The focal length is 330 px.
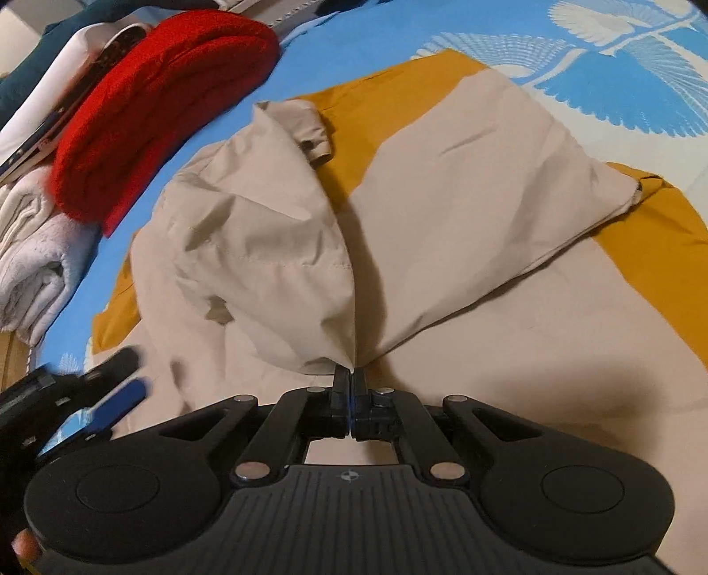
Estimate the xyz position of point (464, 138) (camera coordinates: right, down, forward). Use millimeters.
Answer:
(87, -123, 223)

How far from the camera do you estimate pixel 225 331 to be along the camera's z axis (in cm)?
23.1

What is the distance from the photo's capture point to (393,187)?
24.2 centimetres

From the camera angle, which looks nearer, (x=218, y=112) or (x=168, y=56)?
(x=168, y=56)

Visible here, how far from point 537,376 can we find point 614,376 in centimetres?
4.8

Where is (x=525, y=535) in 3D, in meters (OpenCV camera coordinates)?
(0.028, 0.038, 0.036)

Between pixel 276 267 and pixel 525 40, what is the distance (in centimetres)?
42.7

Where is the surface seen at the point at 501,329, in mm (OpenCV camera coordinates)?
(88, 19, 179)

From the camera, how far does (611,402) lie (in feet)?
0.43

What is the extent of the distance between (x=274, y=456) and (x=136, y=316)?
352 millimetres

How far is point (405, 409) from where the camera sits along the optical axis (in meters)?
0.09

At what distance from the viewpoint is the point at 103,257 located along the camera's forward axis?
587mm

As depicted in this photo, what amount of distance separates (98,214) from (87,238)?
0.291 ft

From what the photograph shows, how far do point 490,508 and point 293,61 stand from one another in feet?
2.29

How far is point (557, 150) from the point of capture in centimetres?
18.0

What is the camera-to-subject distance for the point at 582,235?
17.6 cm

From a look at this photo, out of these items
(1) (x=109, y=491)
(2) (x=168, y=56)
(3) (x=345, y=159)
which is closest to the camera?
(1) (x=109, y=491)

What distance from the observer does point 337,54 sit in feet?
1.49

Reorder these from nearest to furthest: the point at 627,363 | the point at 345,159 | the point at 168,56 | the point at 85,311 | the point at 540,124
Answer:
the point at 627,363
the point at 540,124
the point at 345,159
the point at 168,56
the point at 85,311

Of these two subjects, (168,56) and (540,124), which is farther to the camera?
(168,56)

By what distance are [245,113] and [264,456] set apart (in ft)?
1.96

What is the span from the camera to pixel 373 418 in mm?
97

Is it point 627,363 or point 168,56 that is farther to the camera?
point 168,56
